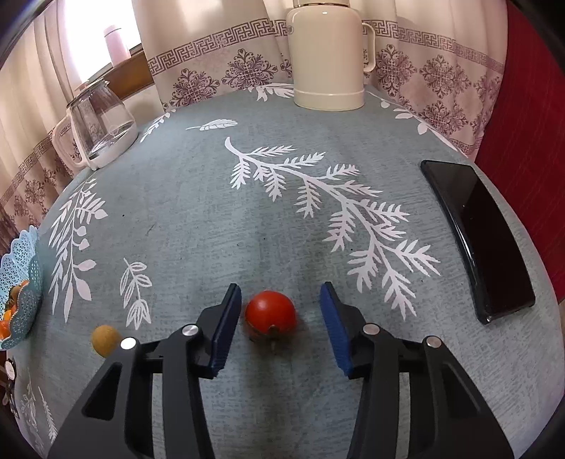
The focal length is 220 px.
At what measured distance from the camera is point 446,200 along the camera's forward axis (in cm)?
14.6

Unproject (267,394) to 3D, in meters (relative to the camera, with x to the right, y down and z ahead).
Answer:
(-0.007, 0.085, 0.091)

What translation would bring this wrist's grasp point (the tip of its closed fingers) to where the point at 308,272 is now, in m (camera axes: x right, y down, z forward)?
(0.016, -0.012, 0.007)

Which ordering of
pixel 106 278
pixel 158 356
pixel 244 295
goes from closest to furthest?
pixel 158 356 → pixel 244 295 → pixel 106 278

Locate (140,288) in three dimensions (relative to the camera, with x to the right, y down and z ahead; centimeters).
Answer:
(-11.3, 4.4, 14.5)

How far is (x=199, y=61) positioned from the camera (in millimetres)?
405

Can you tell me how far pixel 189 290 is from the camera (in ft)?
0.457

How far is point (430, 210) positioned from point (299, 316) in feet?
0.449

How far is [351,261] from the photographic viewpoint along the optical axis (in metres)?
0.136

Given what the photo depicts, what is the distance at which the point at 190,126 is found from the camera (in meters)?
0.333

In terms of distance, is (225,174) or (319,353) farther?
(225,174)

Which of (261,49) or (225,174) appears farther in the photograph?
(261,49)

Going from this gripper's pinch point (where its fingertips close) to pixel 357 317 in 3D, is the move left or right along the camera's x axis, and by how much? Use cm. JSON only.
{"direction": "right", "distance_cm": 3.2}

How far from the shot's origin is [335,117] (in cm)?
27.3

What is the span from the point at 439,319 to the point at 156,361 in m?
0.148

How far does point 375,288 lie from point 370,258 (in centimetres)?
2.1

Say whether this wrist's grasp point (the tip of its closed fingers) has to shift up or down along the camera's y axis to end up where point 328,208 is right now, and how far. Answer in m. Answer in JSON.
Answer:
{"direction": "up", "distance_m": 0.056}

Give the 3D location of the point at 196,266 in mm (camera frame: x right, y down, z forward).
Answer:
(-62, 24, 152)

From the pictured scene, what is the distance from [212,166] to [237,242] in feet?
0.385

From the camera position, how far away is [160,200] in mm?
212

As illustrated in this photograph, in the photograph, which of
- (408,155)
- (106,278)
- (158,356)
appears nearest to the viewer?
(158,356)

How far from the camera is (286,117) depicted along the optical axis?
28.9cm

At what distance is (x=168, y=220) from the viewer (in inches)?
7.43

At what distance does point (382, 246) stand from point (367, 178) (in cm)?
7.5

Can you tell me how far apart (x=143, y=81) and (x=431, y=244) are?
744 millimetres

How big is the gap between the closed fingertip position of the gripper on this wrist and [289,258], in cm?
2.5
